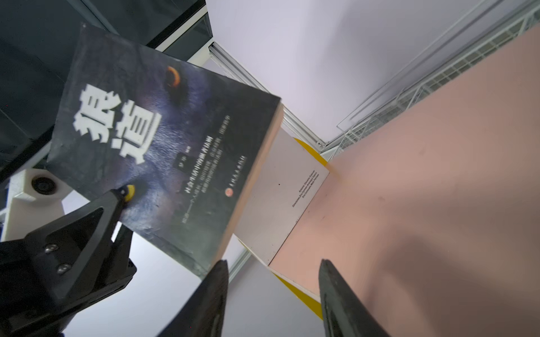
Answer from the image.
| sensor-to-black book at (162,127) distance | 16.8 cm |
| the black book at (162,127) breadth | 14.3 cm |
